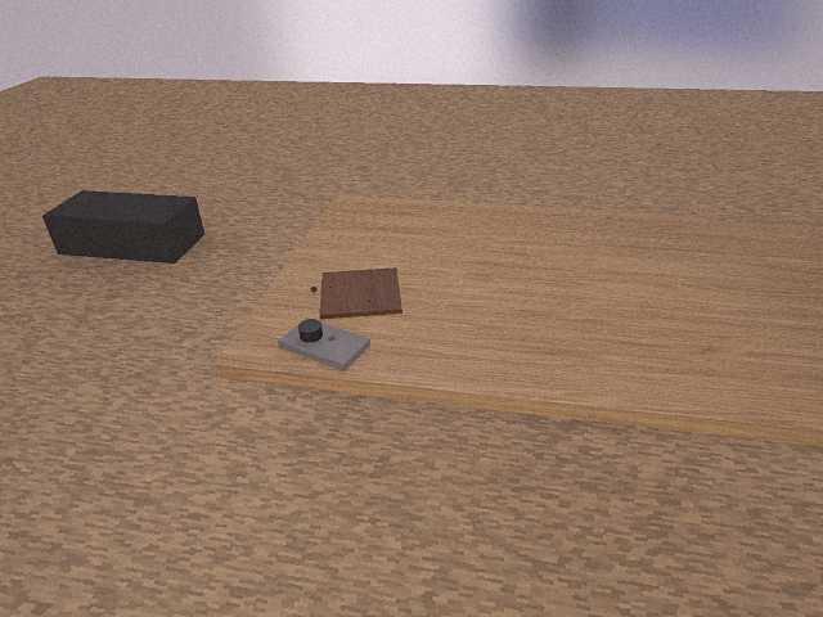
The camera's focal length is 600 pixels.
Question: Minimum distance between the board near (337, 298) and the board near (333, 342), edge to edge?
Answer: ~0.019 metres

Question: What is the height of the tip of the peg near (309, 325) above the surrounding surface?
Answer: ~0.019 metres

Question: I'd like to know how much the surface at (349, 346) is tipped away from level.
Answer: ~1°

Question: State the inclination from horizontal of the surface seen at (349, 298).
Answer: ~0°

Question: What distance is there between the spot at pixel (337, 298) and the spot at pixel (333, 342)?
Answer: ~0.123 metres

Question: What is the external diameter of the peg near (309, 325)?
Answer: ~0.034 metres

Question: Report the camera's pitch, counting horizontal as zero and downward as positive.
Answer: ~34°

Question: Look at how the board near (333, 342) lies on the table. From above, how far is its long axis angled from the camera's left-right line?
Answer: ~30°

